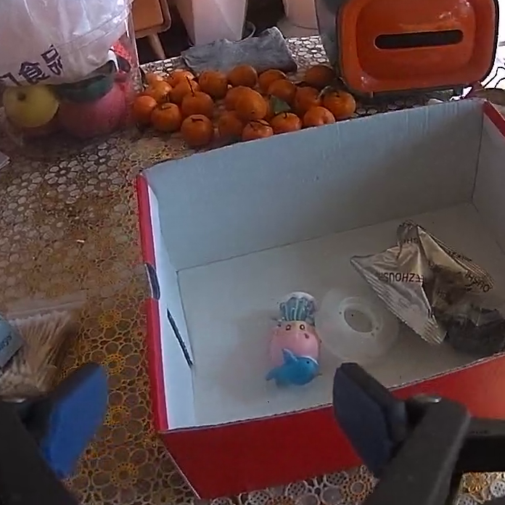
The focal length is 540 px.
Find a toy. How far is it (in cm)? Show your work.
Pixel: (292, 339)
Edges: (270, 338), (317, 340)
Size in the image = √((317 - 270)² + (340 - 338)²) = 47 px
Actual size ≈ 3.2 cm
Depth = focal length × actual size / size in the image = 540 × 3.2 / 47 = 36.8 cm
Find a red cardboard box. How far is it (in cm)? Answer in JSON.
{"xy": [243, 225], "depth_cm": 43.4}
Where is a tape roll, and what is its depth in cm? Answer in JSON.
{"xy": [356, 326], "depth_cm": 37.9}
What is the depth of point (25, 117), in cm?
58.3
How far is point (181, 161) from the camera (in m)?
0.385
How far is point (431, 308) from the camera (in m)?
0.349
